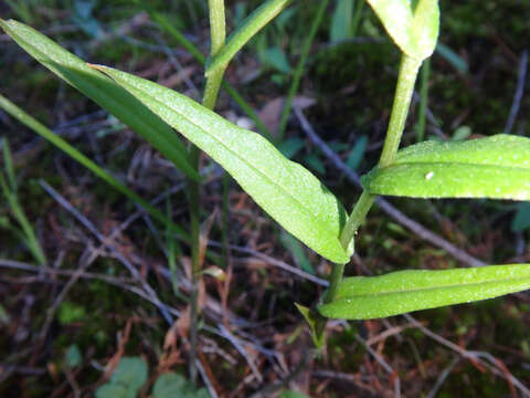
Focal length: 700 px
**What does the lance-shaped leaf at 252,166 measure lengthwise?**
Roughly 70 mm at its longest.

**Quick one: depth of the green stem at 385,160?**
Approximately 154 mm.

**open gripper how much for the thin stick at 106,244?**
Looks like 2 mm.

**Nearer to camera: the thin stick at 106,244, or the lance-shaped leaf at 252,166?**
The lance-shaped leaf, I think.

